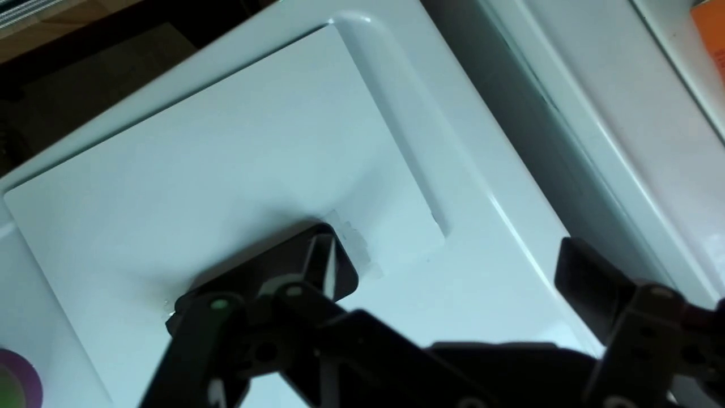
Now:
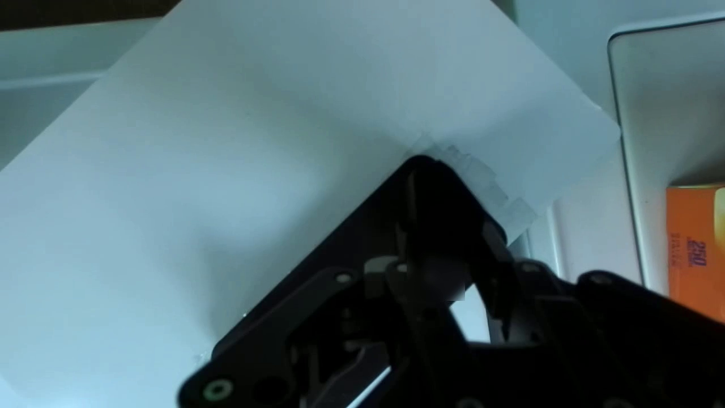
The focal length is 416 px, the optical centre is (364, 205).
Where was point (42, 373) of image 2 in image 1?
hidden
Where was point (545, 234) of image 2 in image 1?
[581, 112]
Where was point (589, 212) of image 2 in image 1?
[617, 71]
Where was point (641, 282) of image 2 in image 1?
[703, 115]
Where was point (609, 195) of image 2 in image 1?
[631, 45]
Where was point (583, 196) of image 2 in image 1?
[604, 58]
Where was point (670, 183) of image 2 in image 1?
[693, 4]
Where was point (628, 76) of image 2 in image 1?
out of view
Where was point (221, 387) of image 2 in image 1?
on the gripper
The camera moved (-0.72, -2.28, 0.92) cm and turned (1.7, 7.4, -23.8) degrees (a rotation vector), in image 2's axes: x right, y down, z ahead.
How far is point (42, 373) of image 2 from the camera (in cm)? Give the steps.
Same point in image 1: hidden, so can't triangulate
Depth by eye ≈ 16.9 cm
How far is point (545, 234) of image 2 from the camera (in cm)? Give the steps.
Same point in image 1: (581, 112)
Lens distortion: small
Without the rotation = (581, 112) rotated by (-1.7, -7.4, 23.8) degrees = (532, 208)
Shift in y = 208 - 234 = -26 px
Pixels from centre = 208 - 205 = 3 px
Depth = (focal length · move down - pixels from centre · move ahead) / shift = (416 · (-2.28) - 3 · 0.92) / (-26) = (-948.48 - 2.76) / (-26) = -951.24 / (-26) = 36.6 cm
